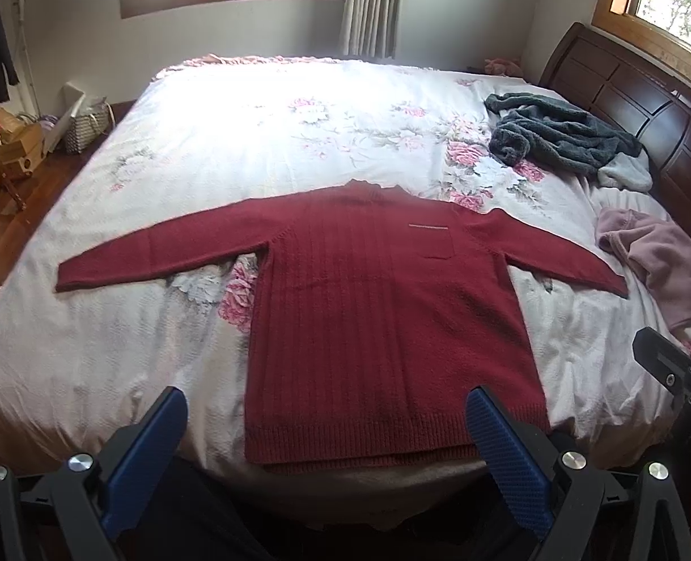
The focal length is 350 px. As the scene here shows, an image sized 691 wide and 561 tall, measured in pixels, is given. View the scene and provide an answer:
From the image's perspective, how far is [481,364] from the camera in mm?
503

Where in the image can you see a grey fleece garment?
(559, 135)

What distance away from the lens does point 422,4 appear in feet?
4.94

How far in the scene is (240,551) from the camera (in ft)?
0.94

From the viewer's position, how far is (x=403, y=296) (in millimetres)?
570

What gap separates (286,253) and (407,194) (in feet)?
1.12

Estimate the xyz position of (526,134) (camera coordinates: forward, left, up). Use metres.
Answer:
(0.914, -0.573, 0.459)

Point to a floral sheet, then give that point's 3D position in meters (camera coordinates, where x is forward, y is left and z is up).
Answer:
(269, 141), at (0.901, 0.209, 0.391)

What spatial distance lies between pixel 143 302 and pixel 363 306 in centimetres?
36.0

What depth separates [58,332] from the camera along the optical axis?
0.42 m

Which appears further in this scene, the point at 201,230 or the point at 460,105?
the point at 460,105

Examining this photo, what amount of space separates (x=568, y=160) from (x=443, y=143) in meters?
0.42

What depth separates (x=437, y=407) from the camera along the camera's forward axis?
447mm

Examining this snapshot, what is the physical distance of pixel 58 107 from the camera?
5.328 ft

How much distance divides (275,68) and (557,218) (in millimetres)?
1224

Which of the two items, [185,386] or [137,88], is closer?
[185,386]

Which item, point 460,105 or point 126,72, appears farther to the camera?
point 126,72

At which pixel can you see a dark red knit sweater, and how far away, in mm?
[371, 310], 545 mm

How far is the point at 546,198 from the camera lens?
0.83 m

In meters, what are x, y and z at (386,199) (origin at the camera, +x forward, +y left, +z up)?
(0.751, -0.091, 0.180)
